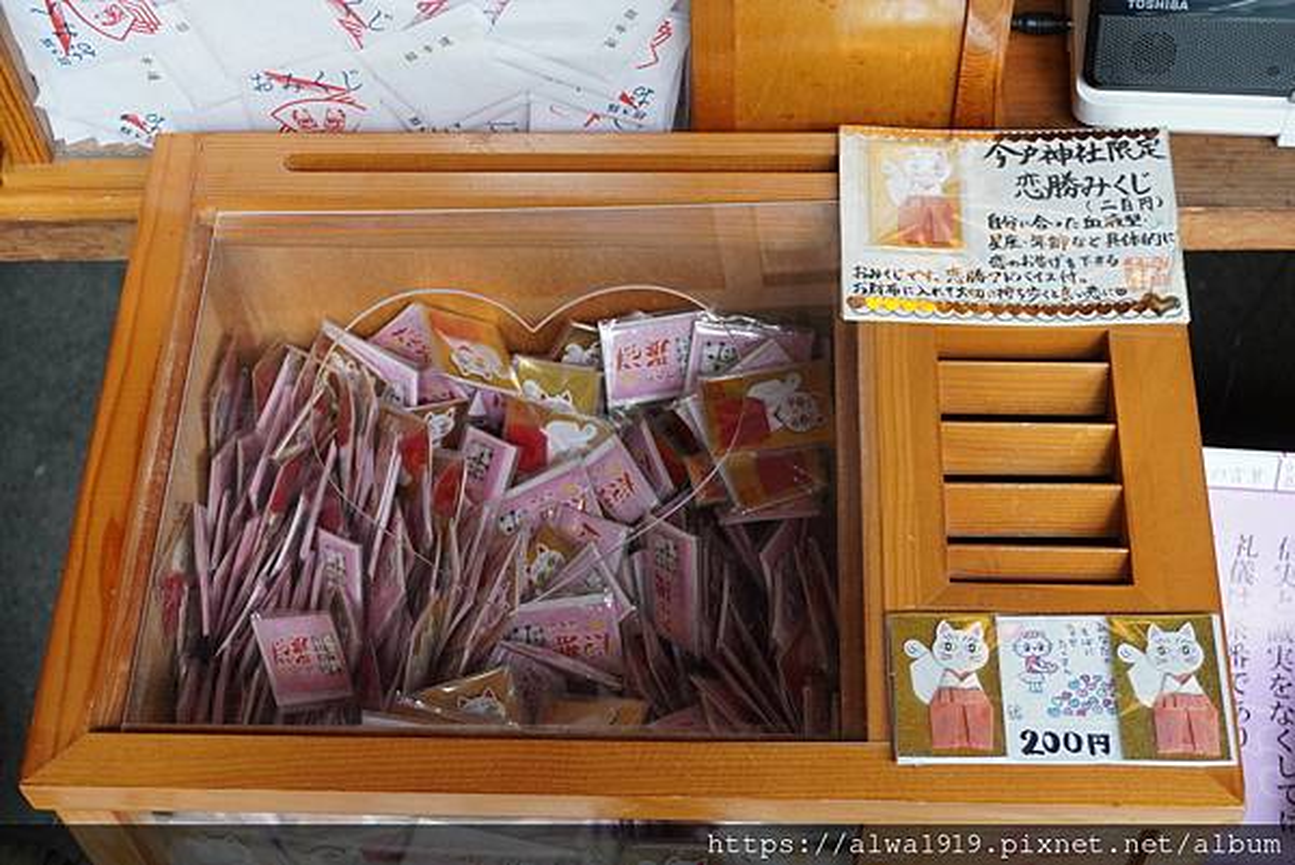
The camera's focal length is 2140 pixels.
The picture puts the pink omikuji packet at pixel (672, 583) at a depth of 96.3 centimeters.
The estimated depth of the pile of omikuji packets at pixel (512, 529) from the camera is 98.0 centimeters.
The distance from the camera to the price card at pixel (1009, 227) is 93.1 centimeters.
